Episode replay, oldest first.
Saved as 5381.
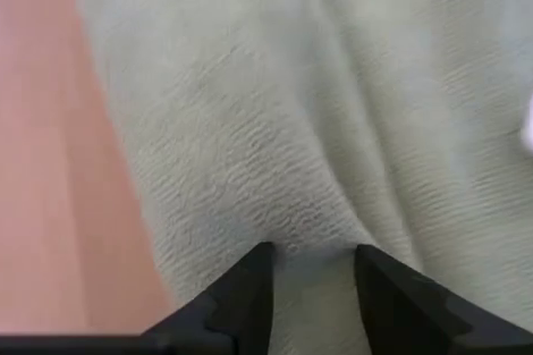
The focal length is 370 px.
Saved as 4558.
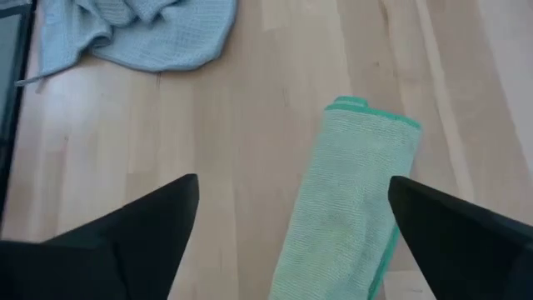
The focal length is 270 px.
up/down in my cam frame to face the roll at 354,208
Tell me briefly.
Down in the wrist-cam view.
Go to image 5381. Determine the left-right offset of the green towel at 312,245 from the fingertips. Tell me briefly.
Probably 0.2 cm to the left.
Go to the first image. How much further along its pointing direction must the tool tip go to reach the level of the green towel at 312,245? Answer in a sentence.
It's 0.5 cm.
